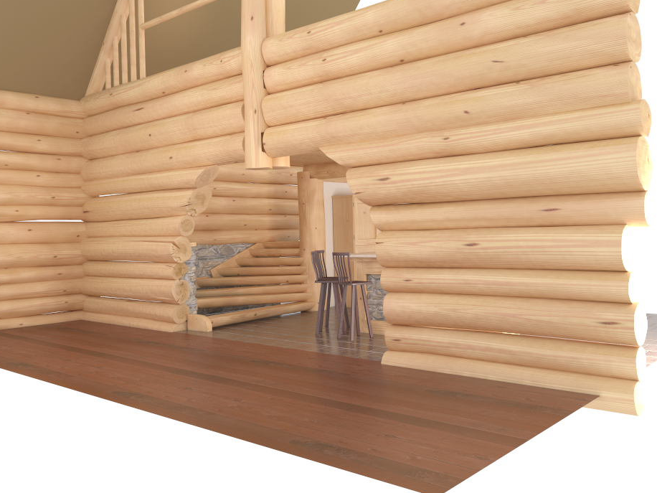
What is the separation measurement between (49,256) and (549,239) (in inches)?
378

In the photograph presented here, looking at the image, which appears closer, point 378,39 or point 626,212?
point 626,212

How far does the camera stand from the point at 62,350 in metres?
9.36

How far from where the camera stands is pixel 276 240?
14350mm

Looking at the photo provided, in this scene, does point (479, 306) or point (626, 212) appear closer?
point (626, 212)

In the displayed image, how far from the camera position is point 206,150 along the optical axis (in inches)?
397

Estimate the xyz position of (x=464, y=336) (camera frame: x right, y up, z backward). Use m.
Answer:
(1.53, -1.01, -7.17)

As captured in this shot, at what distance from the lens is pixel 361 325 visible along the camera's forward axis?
33.7 ft

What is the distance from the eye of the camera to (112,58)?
12470mm

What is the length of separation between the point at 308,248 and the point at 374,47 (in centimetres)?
599

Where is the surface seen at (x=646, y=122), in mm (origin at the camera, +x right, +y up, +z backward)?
(3026, 1180, -6001)

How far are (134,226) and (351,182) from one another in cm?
535

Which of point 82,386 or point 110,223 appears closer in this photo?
point 82,386

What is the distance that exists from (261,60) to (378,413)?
570 cm

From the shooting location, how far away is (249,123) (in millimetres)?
9281

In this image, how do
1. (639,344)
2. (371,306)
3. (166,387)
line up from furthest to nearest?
1. (371,306)
2. (166,387)
3. (639,344)

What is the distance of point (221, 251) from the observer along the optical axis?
13282mm

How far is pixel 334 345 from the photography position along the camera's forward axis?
9156 millimetres

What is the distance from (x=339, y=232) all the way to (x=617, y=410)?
8370 millimetres

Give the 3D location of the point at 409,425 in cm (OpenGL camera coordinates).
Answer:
(68, -149, -534)

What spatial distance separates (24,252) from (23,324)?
4.45 ft

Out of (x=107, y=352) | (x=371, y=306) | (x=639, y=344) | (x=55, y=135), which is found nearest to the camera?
(x=639, y=344)

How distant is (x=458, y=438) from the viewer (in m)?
4.96
